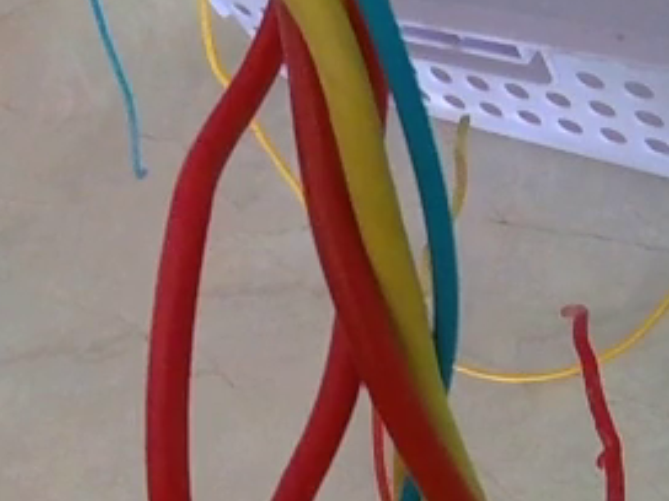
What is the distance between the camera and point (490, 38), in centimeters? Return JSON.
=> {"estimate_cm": 28.2}
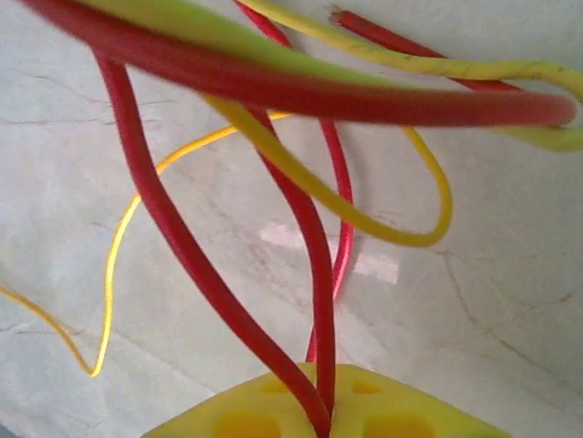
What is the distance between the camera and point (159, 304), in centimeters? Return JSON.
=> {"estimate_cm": 15.1}
